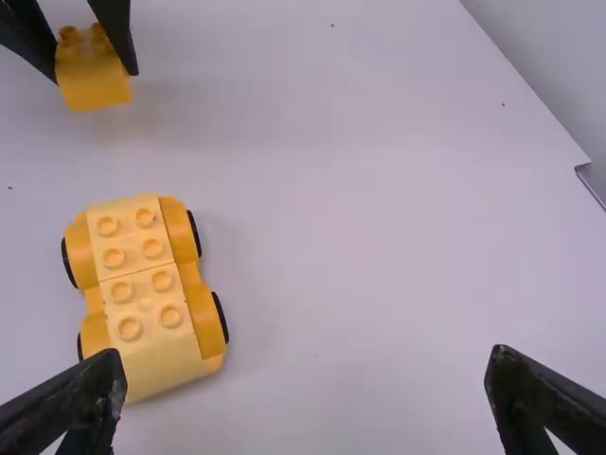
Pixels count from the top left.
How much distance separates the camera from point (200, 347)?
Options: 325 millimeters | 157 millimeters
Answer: 157 millimeters
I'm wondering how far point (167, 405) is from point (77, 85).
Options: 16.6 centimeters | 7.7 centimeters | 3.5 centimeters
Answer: 16.6 centimeters
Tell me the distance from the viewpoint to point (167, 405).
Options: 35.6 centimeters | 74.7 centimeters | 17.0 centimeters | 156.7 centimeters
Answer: 17.0 centimeters
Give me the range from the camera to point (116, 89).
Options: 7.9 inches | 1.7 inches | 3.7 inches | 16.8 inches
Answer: 7.9 inches
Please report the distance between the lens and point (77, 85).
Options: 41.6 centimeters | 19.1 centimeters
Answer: 19.1 centimeters
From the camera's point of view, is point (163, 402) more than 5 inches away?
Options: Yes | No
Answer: Yes
